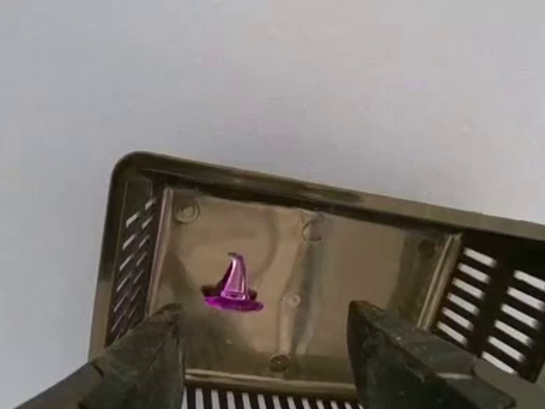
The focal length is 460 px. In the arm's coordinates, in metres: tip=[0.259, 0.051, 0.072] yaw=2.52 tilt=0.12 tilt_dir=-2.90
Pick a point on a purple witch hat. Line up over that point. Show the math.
Purple witch hat: at (231, 282)
Where the gripper would land: (235, 253)
Offset right in the image ≈ -0.001 m
Offset up in the image ≈ -0.012 m
Image right, in the arm's axes = (cos(yaw), sin(yaw)) = (cos(2.52), sin(2.52)) = (-0.813, 0.582)
Image up, in the arm's axes = (-sin(yaw), cos(yaw)) = (-0.582, -0.813)
Move = offset right × image right + offset up × image up = -0.001 × (-0.813, 0.582) + (-0.012) × (-0.582, -0.813) = (0.008, 0.009) m
Target = tip + move = (0.259, 0.051) + (0.008, 0.009) = (0.267, 0.060) m
Length of the move = √(0.008² + 0.009²) = 0.012 m
Lined up before the move (within 0.02 m)? 0.012 < 0.02, so yes
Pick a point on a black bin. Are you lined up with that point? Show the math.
Black bin: at (337, 303)
Where the gripper would land: (235, 253)
Offset right in the image ≈ 0.043 m
Offset up in the image ≈ -0.024 m
Image right, in the arm's axes = (cos(yaw), sin(yaw)) = (cos(2.52), sin(2.52)) = (-0.813, 0.582)
Image up, in the arm's axes = (-sin(yaw), cos(yaw)) = (-0.582, -0.813)
Move = offset right × image right + offset up × image up = 0.043 × (-0.813, 0.582) + (-0.024) × (-0.582, -0.813) = (-0.021, 0.045) m
Target = tip + move = (0.259, 0.051) + (-0.021, 0.045) = (0.238, 0.096) m
Length of the move = √((-0.021)² + 0.045²) = 0.050 m
Lined up (within 0.02 m)? 0.050 ≥ 0.02, so no
